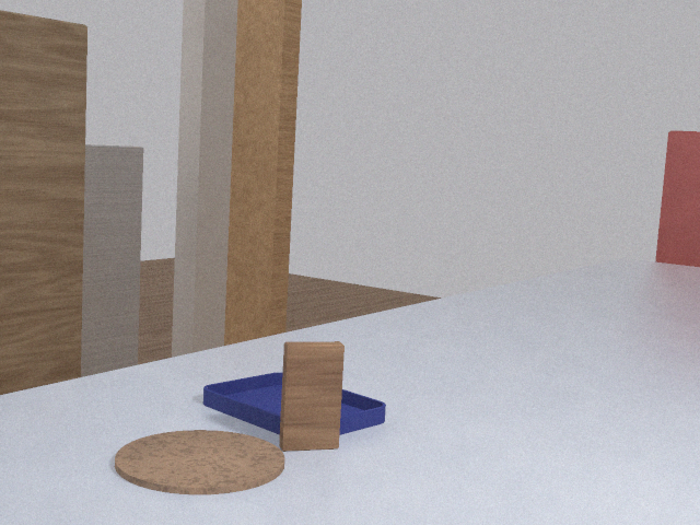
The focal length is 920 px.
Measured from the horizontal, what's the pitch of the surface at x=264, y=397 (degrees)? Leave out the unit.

0

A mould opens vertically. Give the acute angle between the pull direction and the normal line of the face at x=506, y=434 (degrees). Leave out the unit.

0

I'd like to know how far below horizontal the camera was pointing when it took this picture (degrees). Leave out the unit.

7

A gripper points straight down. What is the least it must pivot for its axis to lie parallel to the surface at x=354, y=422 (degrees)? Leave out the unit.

0

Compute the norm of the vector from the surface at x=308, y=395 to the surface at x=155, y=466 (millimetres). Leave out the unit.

102

